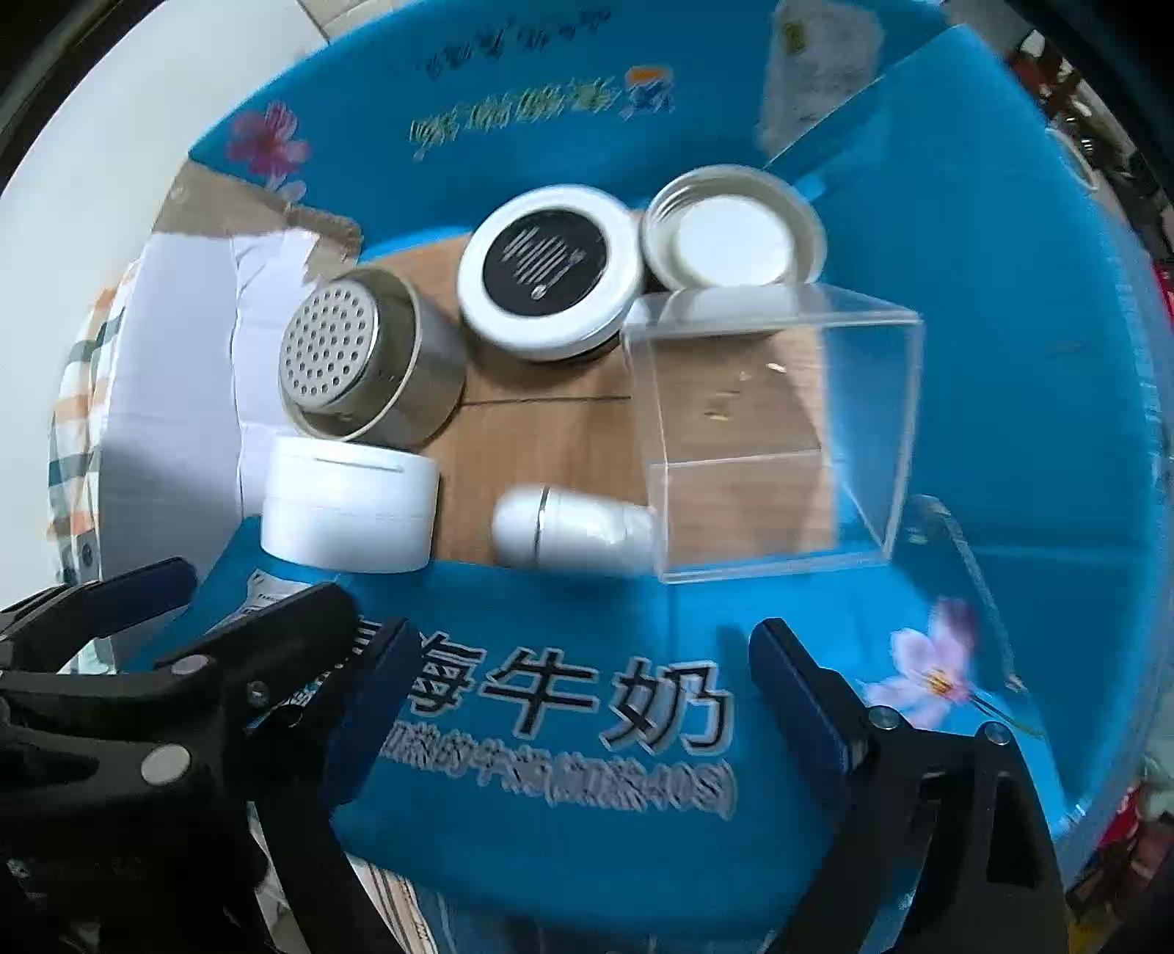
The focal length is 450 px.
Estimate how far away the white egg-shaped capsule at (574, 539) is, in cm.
14.4
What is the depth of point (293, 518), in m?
0.122
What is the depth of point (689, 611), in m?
0.142
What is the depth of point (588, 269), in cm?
14.5
